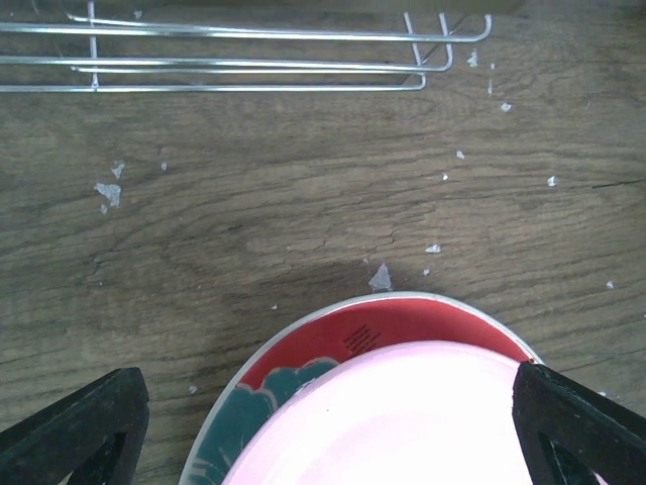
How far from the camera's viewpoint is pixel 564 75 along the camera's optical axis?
32.7cm

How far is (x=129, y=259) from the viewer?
21.2 cm

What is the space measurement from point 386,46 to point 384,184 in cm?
11.0

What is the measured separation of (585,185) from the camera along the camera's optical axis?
0.993ft

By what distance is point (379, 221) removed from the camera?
9.96 inches

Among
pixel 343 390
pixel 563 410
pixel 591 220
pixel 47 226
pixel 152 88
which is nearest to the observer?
pixel 563 410

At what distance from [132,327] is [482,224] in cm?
22.6

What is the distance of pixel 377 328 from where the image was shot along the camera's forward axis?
0.203 metres

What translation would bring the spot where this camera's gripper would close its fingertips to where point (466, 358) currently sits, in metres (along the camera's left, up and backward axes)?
(-0.062, -0.016, -0.082)

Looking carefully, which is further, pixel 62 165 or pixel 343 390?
pixel 62 165

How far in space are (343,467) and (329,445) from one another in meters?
0.012

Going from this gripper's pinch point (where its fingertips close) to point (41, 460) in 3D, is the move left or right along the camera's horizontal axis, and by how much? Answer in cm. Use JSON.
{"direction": "left", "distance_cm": 4.6}

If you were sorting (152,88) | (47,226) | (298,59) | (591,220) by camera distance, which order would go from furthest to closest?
1. (591,220)
2. (298,59)
3. (152,88)
4. (47,226)

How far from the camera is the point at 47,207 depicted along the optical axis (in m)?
0.209

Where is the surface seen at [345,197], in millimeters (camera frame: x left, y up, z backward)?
(-12, 31, -252)

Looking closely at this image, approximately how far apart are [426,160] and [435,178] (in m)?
0.014

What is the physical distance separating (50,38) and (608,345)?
40.9 centimetres

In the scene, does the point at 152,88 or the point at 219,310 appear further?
the point at 152,88

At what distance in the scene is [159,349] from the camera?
20.5 cm

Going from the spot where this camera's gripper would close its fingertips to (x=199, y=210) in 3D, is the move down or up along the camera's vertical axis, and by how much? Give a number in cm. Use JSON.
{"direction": "up", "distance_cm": 5.5}

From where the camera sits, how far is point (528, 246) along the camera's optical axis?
0.276m

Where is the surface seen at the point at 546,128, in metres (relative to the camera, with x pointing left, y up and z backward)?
(-0.172, 0.092, -0.307)

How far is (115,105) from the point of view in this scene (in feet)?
0.757

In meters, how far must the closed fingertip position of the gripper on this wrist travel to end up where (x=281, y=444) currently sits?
0.076

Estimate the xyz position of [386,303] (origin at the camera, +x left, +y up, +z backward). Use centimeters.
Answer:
(-3.0, -2.9, -20.0)

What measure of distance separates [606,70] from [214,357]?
0.393 m
